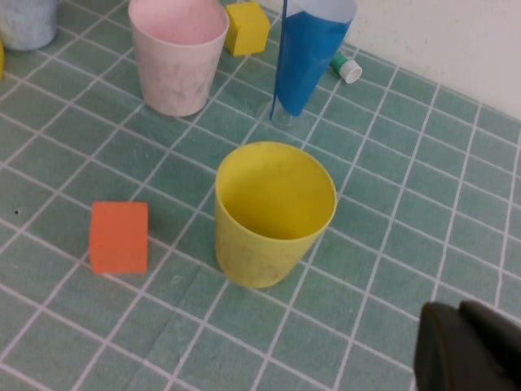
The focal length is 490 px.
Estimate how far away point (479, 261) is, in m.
0.419
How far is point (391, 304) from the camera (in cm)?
37.7
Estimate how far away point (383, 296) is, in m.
0.380
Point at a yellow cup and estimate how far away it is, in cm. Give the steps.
Pixel: (275, 195)
Edge pixels: (275, 142), (275, 283)
Apparent size = 283 - 142 = 141 px
Real size: about 9.9 cm
Distance from the camera = focal length * real size / apparent size = 490 * 9.9 / 141 = 34.4 cm
